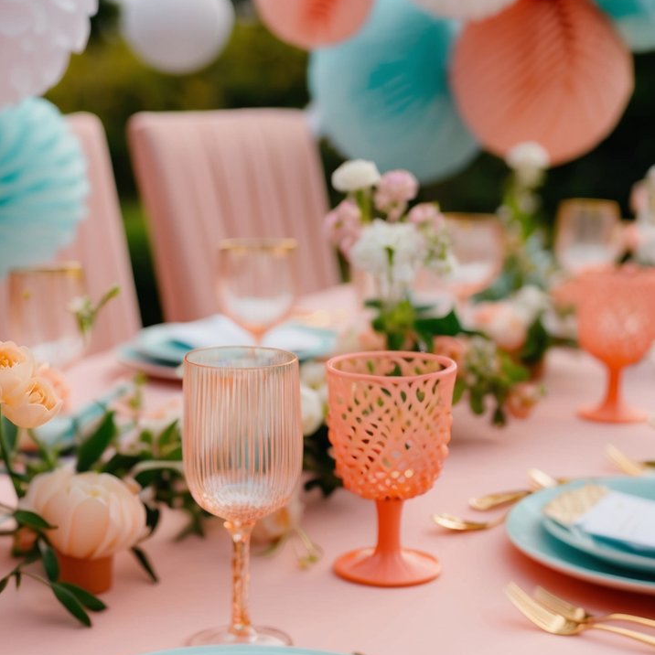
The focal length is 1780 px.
Input: Depth reading at the clear wine glass seen at (241, 456), in m?
Output: 1.13 m.
Input: What distance is point (39, 599) from the camera at, in m?
Output: 1.26 m.
Input: How far from the camera would you say point (234, 507) is, in m?
Output: 1.15 m.
Input: what is distance of point (636, 541) to the camera
I need it in m.
Output: 1.26 m.
Input: How far from the camera would you say point (166, 628) is, in m?
Output: 1.21 m.
Input: Straight-line distance, the clear wine glass seen at (241, 456) to point (39, 599), in m?
Output: 0.22 m.
Input: what is distance between point (636, 541) and point (166, 628)
I need it in m.
Output: 0.34 m.
